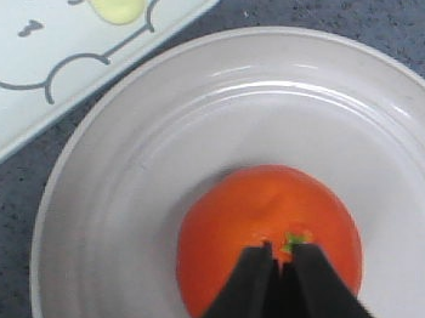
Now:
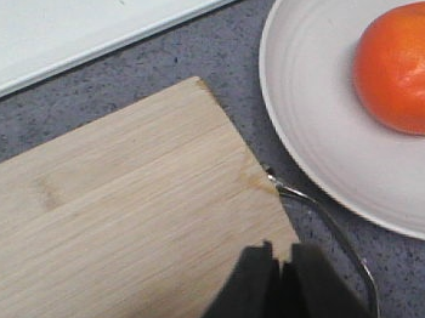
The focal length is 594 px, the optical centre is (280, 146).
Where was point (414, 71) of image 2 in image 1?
hidden
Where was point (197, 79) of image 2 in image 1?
out of view
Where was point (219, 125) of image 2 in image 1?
out of view
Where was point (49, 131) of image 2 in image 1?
out of view
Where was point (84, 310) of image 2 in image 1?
out of view
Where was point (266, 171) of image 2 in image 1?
out of view
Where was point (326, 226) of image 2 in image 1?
out of view
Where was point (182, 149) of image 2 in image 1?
out of view
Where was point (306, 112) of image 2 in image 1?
out of view
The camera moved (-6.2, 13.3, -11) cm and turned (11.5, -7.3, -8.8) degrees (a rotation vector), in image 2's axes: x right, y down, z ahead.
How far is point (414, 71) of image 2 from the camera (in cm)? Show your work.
In image 1: hidden, so can't triangulate
Estimated depth ≈ 30.1 cm
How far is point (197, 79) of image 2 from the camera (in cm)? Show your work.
In image 1: out of view, so can't triangulate
Estimated depth ≈ 32.5 cm
